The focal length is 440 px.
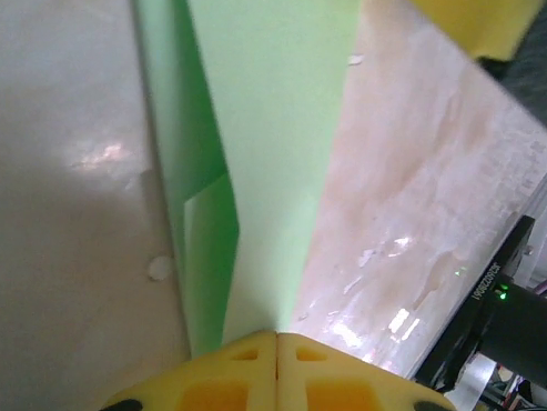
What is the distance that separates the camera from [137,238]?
0.068m

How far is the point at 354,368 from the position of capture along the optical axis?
7.5 centimetres

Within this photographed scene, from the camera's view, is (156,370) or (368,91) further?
(368,91)

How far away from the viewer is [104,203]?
6.2 centimetres

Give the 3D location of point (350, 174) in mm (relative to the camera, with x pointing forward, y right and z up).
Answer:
(113, 20, 8)

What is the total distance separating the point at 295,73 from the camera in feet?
0.257

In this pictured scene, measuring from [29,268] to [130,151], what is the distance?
0.80 inches

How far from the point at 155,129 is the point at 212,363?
42 millimetres

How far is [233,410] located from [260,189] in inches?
1.53

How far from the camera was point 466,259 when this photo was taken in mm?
268

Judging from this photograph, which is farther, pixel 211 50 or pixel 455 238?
pixel 455 238

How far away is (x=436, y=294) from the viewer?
242 millimetres

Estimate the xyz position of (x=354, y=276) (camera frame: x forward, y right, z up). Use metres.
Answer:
(0.141, 0.026, -0.023)

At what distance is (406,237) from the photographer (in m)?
0.165

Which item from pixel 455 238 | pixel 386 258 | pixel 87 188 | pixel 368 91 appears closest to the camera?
pixel 87 188

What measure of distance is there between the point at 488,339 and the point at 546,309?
46mm

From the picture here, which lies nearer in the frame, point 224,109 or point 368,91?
point 224,109

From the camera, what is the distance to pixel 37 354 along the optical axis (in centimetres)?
6.3

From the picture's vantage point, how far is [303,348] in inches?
3.31

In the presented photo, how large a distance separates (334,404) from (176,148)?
0.050 meters

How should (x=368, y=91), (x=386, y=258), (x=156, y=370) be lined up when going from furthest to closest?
(x=386, y=258), (x=368, y=91), (x=156, y=370)

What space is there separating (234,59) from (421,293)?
0.180 meters

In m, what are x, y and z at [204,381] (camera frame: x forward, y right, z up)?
(0.073, -0.011, -0.029)
